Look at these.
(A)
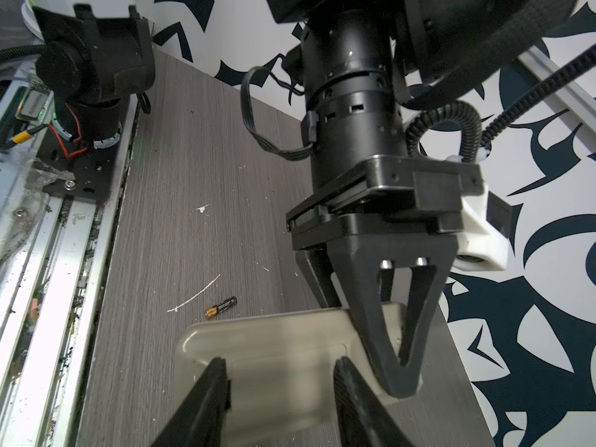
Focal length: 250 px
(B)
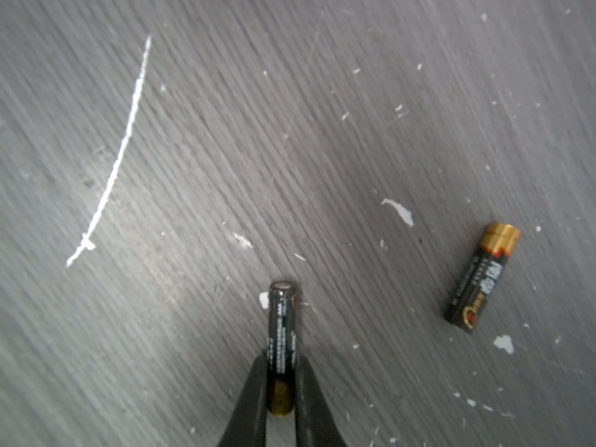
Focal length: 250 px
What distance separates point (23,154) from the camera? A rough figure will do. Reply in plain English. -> The distance from the camera to point (23,154) comes out to 0.08 meters.
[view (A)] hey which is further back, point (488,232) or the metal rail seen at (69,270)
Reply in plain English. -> Given point (488,232) and the metal rail seen at (69,270), the farther one from the lens is the metal rail seen at (69,270).
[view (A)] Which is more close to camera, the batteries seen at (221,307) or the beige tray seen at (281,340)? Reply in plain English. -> The nearer to the camera, of the batteries seen at (221,307) and the beige tray seen at (281,340), is the beige tray.
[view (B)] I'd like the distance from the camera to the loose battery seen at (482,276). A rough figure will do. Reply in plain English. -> Measured from the camera, the loose battery seen at (482,276) is 0.10 meters away.
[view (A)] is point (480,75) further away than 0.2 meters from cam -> No.
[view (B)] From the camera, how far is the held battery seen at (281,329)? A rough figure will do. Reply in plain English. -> The z-distance from the camera to the held battery seen at (281,329) is 0.09 meters.
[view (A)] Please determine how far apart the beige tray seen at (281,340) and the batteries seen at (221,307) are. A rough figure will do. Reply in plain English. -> The real-world distance between the beige tray seen at (281,340) and the batteries seen at (221,307) is approximately 0.22 meters.
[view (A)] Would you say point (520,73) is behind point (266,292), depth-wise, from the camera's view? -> Yes.
